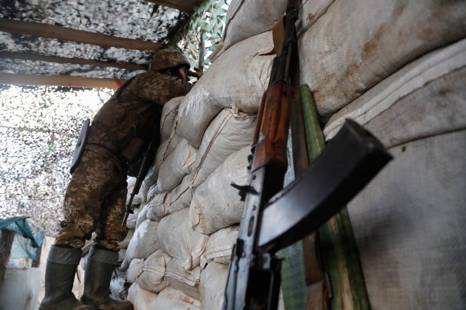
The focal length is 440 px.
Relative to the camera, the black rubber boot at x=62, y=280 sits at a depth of 256 centimeters.
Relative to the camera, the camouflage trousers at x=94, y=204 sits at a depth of 271 centimeters.
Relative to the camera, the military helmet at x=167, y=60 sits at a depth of 317 centimeters.
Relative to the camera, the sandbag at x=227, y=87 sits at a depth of 191 centimeters.
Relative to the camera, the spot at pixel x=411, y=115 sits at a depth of 128 centimeters.
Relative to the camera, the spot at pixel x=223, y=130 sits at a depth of 199 centimeters.
